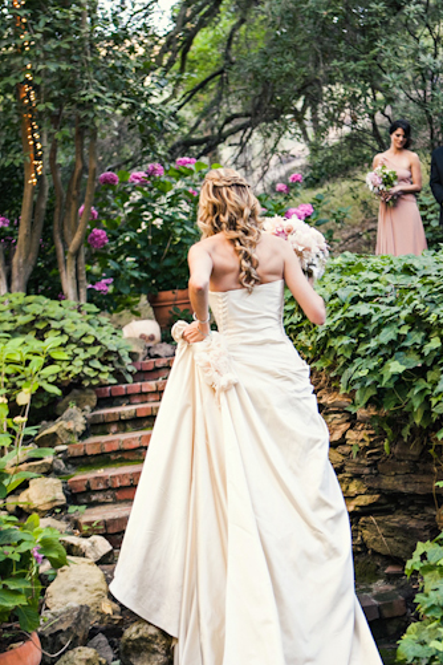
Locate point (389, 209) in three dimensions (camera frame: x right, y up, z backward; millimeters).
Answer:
(1629, 1198, -7123)

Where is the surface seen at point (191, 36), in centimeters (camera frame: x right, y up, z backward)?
(-44, 439, -1106)

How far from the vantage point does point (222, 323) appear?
11.5ft

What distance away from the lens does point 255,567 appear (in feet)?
9.68

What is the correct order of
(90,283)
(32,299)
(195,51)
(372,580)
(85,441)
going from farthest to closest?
(195,51) → (90,283) → (32,299) → (85,441) → (372,580)

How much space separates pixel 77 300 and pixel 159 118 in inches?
73.8

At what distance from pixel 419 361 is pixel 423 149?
8.57 metres

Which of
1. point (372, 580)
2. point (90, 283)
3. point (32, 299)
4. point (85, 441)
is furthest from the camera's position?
point (90, 283)

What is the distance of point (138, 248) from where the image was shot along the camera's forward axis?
7726mm

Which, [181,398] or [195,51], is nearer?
[181,398]

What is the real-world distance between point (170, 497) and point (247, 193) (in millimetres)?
1451

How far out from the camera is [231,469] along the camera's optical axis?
123 inches

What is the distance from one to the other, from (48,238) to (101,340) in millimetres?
2416

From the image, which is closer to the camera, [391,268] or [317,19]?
[391,268]

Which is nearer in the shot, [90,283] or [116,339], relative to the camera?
[116,339]

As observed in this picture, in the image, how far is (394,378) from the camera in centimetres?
360

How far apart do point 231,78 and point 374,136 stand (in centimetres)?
271

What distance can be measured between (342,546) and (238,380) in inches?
33.8

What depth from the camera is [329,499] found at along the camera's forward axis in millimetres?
3258

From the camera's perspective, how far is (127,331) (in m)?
7.52

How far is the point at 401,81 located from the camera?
8.03 meters

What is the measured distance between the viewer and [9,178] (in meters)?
8.12

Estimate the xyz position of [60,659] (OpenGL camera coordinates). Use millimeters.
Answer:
(-680, -1381, -3178)
